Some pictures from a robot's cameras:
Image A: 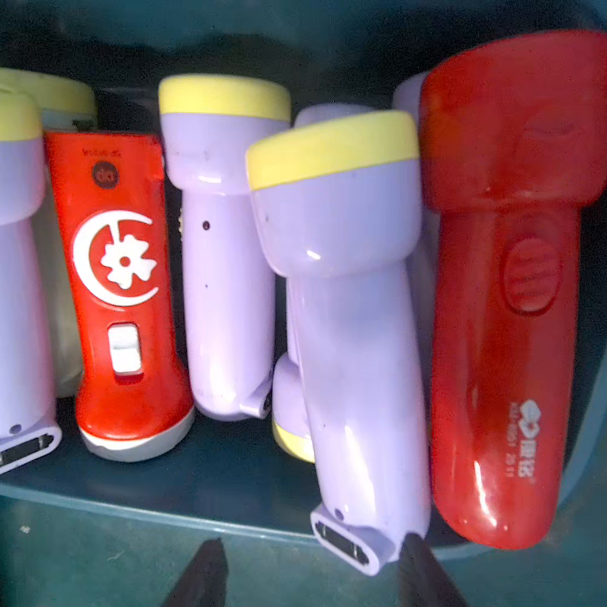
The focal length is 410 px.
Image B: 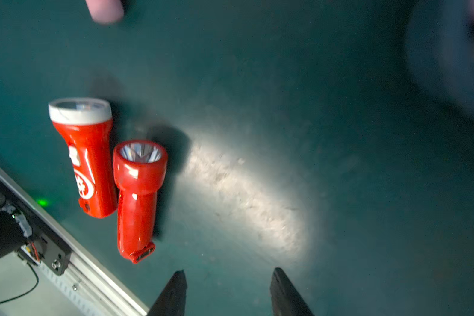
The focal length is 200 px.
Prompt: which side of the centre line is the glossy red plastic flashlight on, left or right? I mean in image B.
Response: Left.

